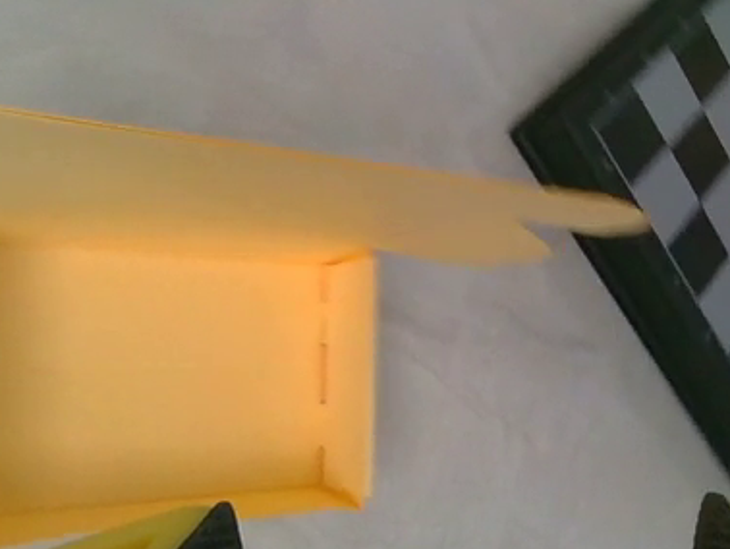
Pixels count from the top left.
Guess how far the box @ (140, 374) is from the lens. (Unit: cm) It's about 31.8 centimeters away.
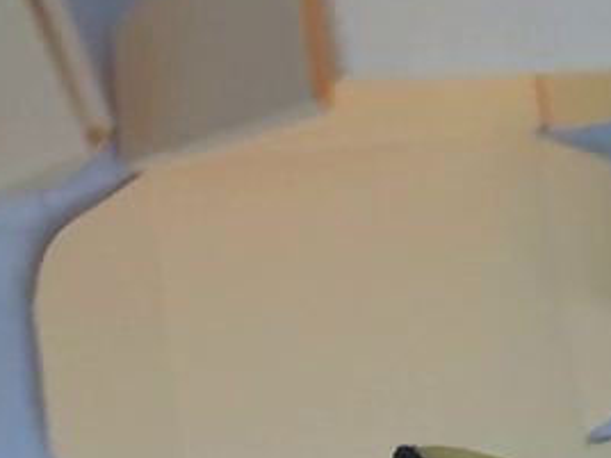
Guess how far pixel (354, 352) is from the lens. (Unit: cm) It's about 27.5 centimeters away.
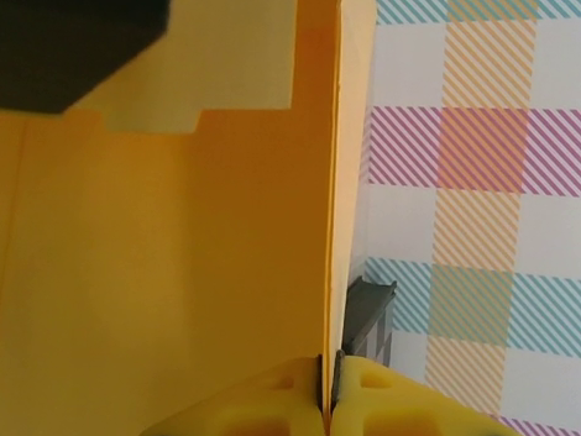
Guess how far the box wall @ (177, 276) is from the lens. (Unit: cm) It's about 12.7 centimeters away.
